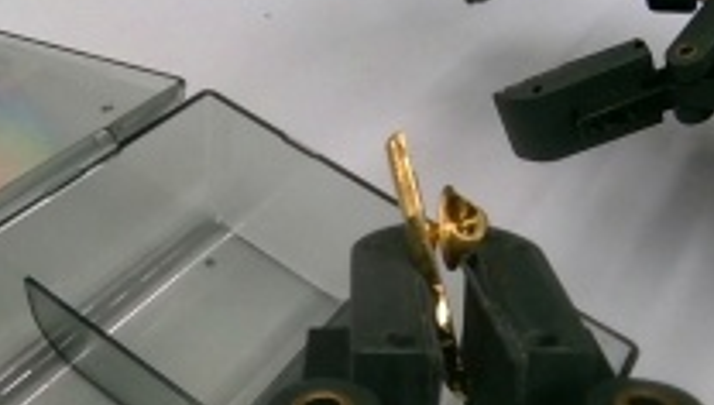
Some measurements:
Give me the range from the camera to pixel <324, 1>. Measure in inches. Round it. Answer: around 12 inches
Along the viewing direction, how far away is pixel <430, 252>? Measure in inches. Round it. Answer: around 4 inches
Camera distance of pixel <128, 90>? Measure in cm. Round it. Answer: around 25 centimeters
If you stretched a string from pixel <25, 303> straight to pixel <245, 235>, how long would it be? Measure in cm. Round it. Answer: around 6 centimeters
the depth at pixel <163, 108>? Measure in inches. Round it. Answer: around 7 inches
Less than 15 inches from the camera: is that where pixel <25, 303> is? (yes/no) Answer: yes
